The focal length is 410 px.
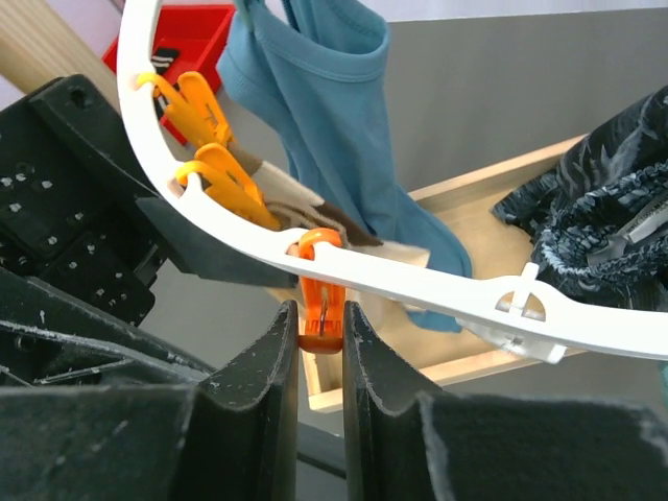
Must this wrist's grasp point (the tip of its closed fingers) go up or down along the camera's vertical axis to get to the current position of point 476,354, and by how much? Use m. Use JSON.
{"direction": "down", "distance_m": 0.098}

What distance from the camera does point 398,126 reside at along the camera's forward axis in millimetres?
660

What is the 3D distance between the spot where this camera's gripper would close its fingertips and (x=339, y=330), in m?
0.01

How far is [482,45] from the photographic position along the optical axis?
0.68 metres

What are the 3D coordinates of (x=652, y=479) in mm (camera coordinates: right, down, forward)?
(24, 17, 31)

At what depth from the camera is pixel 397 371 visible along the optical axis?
0.09 m

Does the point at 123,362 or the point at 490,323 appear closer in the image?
the point at 490,323

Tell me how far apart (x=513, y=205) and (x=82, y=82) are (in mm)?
498

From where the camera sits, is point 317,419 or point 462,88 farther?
point 462,88

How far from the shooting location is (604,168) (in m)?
0.40

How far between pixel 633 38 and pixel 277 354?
76.1 cm

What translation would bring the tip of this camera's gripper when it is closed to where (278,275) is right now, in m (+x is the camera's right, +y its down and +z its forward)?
(-0.020, -0.011, 0.025)

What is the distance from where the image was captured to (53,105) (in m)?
0.15

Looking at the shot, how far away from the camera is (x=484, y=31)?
689mm

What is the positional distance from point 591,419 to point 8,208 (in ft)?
0.60

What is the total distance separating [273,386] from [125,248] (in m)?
0.15

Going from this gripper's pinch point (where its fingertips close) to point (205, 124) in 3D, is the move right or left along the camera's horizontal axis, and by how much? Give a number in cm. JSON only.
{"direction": "left", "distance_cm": 5.4}

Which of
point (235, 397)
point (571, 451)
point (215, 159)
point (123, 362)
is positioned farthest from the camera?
point (215, 159)

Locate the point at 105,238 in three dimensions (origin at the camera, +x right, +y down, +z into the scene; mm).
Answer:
(-102, -7, 182)

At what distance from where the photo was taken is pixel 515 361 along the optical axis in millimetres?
428

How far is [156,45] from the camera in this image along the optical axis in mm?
963

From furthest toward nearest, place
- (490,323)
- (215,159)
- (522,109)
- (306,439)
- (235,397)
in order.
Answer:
(522,109) → (306,439) → (215,159) → (490,323) → (235,397)

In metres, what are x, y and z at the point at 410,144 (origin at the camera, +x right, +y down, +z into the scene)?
(0.120, -0.171, 0.638)

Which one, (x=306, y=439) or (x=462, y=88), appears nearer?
(x=306, y=439)

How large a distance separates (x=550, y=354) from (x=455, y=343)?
0.40m

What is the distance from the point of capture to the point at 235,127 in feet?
2.53

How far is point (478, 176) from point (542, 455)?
1.776 feet
